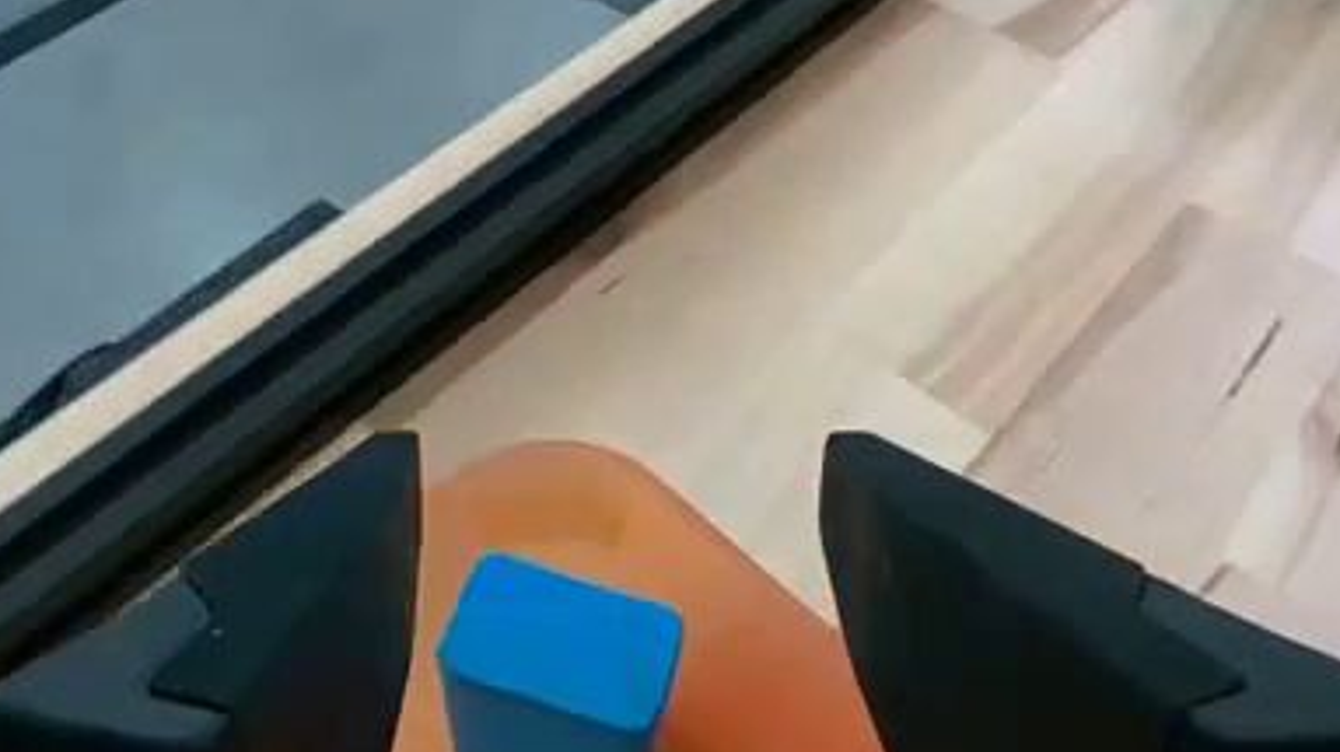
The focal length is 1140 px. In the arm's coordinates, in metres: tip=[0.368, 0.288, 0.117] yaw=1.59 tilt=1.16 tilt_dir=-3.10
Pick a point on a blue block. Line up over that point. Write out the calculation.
Blue block: at (561, 697)
Where the gripper would land: (624, 613)
Gap right in the picture ~ -0.007 m
Gap up in the picture ~ -0.008 m
Picture right, in the arm's axes = (cos(yaw), sin(yaw)) = (cos(1.59), sin(1.59)) = (-0.019, 1.000)
Picture up, in the arm's axes = (-sin(yaw), cos(yaw)) = (-1.000, -0.019)
Move = gap right * picture right + gap up * picture up = -0.007 * (-0.019, 1.000) + (-0.008) * (-1.000, -0.019) = (0.008, -0.007) m
Target = tip + move = (0.368, 0.288) + (0.008, -0.007) = (0.376, 0.281) m
Length of the move = sqrt(0.008**2 + (-0.007)**2) = 0.011 m
Lined up to begin with (within 0.02 m)? 0.011 < 0.02, so yes
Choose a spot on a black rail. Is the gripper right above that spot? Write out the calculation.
Black rail: at (551, 176)
Where the gripper would land: (624, 613)
Gap right in the picture ~ -0.007 m
Gap up in the picture ~ 0.138 m
Picture right, in the arm's axes = (cos(yaw), sin(yaw)) = (cos(1.59), sin(1.59)) = (-0.019, 1.000)
Picture up, in the arm's axes = (-sin(yaw), cos(yaw)) = (-1.000, -0.019)
Move = gap right * picture right + gap up * picture up = -0.007 * (-0.019, 1.000) + 0.138 * (-1.000, -0.019) = (-0.138, -0.010) m
Target = tip + move = (0.368, 0.288) + (-0.138, -0.010) = (0.230, 0.278) m
Length of the move = sqrt((-0.138)**2 + (-0.010)**2) = 0.138 m
Lined up (within 0.02 m)? 0.138 >= 0.02, so no
